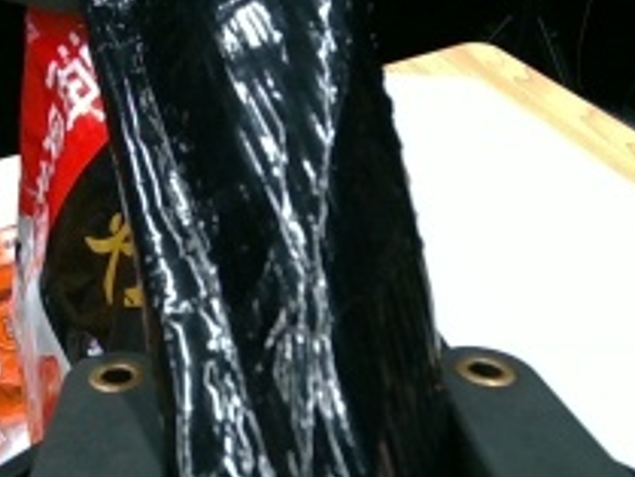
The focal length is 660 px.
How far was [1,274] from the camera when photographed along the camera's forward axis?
0.362 meters

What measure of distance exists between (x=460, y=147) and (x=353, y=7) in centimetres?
45.1

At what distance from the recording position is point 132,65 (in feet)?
0.239

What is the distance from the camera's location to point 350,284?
66mm

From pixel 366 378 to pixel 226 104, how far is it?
0.031 metres

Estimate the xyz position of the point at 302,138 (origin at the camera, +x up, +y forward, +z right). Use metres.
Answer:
(0.010, 0.068, -0.002)

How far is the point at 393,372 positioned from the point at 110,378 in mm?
33

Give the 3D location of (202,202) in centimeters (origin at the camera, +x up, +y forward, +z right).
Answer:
(0.4, 6.8, -1.2)

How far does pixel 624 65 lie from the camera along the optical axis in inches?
59.78

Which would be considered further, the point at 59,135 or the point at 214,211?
the point at 59,135

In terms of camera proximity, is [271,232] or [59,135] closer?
[271,232]

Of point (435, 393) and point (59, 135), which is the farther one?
point (59, 135)

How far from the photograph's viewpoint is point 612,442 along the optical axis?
1.103 feet

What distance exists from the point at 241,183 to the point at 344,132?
0.039ft

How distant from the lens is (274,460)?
2.41 inches

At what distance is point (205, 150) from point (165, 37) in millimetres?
15

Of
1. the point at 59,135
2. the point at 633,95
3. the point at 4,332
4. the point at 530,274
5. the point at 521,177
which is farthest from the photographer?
the point at 633,95

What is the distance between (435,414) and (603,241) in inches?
15.85

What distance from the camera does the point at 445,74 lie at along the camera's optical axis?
59.8 centimetres

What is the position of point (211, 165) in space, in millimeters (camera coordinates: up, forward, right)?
(8, 68, -11)

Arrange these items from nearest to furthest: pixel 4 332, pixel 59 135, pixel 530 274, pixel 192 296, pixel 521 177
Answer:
pixel 192 296, pixel 59 135, pixel 4 332, pixel 530 274, pixel 521 177

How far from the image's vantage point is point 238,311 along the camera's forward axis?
0.211 ft

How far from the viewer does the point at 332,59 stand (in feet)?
0.233
